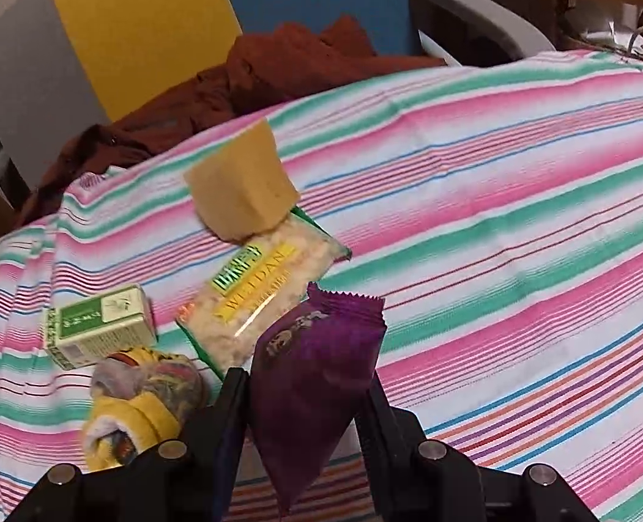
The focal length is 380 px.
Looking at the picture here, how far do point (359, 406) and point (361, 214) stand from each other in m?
0.156

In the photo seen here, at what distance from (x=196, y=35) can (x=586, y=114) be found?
73.8 centimetres

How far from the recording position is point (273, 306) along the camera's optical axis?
201 millimetres

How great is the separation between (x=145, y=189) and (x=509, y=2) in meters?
0.771

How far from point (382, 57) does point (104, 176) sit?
344 millimetres

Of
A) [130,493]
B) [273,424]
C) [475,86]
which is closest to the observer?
[130,493]

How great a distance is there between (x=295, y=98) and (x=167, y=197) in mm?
152

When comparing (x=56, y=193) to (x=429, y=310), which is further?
(x=56, y=193)

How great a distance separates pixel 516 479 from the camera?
6.9 centimetres

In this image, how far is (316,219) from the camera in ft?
0.812

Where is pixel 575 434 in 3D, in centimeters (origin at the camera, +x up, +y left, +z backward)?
(-7.9, -12.1, -13.3)

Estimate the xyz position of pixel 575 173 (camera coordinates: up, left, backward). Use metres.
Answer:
(0.064, -0.181, -0.219)

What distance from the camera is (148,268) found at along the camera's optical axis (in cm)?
26.1

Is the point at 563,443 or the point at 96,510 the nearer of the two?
the point at 96,510

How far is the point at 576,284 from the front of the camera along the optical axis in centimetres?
17.7

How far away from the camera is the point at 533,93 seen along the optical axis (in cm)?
27.3

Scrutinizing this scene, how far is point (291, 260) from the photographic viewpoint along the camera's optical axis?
0.210 meters

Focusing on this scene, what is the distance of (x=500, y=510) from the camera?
6.2 centimetres

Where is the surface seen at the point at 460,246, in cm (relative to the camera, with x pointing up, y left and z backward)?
(0.9, -8.1, -20.9)

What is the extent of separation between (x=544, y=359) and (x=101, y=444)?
0.219 metres

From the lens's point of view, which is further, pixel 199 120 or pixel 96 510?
pixel 199 120

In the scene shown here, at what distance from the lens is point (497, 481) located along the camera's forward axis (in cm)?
6.8

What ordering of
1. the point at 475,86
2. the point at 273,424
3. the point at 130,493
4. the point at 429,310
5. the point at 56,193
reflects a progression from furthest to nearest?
the point at 56,193, the point at 475,86, the point at 429,310, the point at 273,424, the point at 130,493
